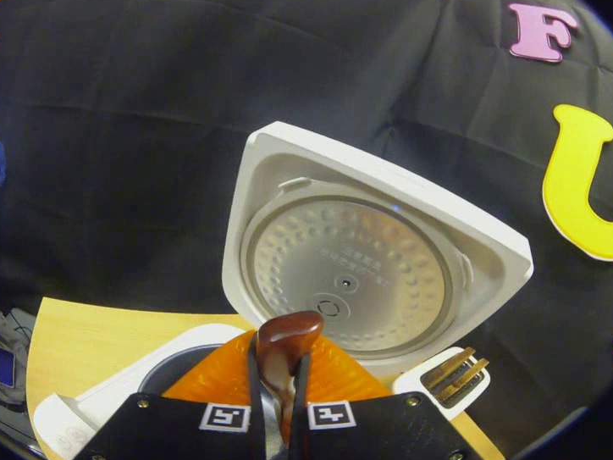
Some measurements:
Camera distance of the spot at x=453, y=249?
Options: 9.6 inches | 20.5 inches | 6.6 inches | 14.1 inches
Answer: 6.6 inches
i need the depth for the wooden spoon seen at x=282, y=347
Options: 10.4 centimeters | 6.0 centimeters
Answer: 10.4 centimeters
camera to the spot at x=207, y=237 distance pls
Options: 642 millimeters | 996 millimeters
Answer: 996 millimeters
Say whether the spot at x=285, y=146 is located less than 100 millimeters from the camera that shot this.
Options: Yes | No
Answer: No
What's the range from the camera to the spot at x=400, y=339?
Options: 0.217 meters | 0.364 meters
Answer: 0.217 meters
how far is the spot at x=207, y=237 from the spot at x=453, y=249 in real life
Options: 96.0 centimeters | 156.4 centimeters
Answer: 96.0 centimeters
